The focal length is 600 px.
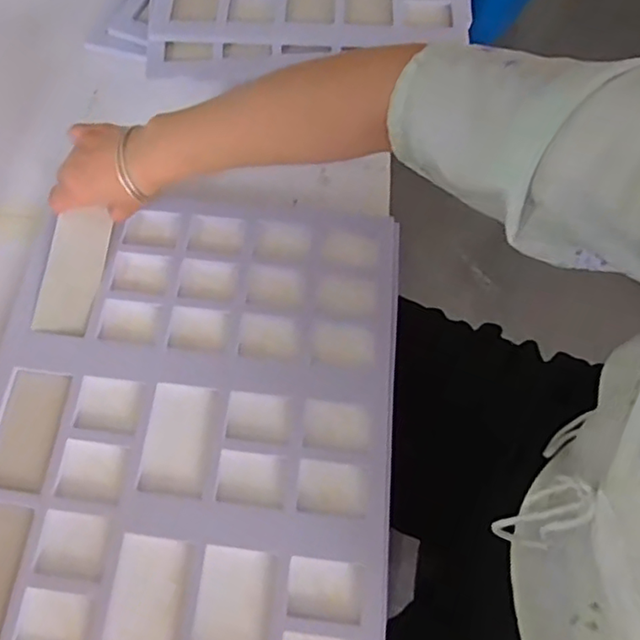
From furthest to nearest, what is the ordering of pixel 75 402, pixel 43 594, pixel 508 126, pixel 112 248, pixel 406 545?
1. pixel 406 545
2. pixel 112 248
3. pixel 75 402
4. pixel 43 594
5. pixel 508 126

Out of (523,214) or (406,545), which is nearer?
(523,214)

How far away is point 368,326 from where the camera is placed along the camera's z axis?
55.2 centimetres

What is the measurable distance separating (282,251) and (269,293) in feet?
0.16

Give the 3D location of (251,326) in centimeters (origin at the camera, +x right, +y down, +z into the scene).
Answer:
(-6.5, 0.4, 54.7)

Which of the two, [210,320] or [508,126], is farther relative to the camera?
[210,320]

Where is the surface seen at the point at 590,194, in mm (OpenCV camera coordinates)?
(125, -60, 290)

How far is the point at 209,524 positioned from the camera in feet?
1.57

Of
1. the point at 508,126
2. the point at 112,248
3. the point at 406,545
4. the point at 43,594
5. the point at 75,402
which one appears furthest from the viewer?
the point at 406,545

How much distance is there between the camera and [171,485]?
490 millimetres

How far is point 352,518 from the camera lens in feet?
1.60

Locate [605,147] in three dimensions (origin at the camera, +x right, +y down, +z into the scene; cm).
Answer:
(12.6, -7.8, 27.5)

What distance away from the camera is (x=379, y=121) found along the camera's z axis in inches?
15.17

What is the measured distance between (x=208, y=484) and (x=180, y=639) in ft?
0.36

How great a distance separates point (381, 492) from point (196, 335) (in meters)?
0.21

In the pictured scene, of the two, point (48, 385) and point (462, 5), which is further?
point (462, 5)

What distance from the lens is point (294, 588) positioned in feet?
1.54

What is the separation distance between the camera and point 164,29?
2.123ft

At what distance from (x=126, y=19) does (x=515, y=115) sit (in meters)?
0.54

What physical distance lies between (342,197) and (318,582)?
13.80 inches

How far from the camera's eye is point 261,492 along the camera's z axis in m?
0.49

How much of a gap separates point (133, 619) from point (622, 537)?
338 millimetres

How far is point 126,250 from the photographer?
571 millimetres
